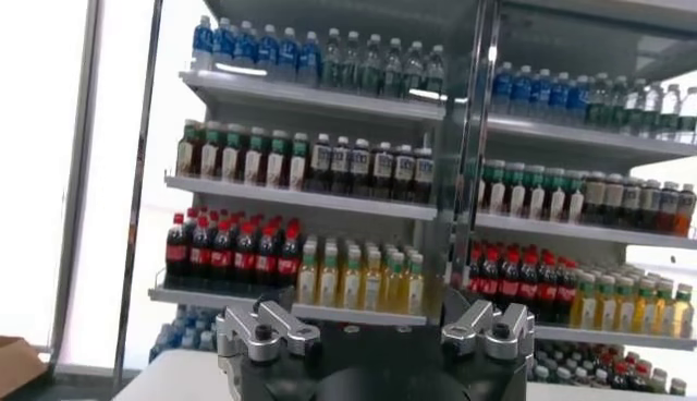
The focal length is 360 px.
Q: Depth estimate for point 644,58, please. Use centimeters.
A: 139.7
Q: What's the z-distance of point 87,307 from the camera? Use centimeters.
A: 173.0
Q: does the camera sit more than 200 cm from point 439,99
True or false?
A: false
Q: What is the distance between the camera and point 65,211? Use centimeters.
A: 168.4
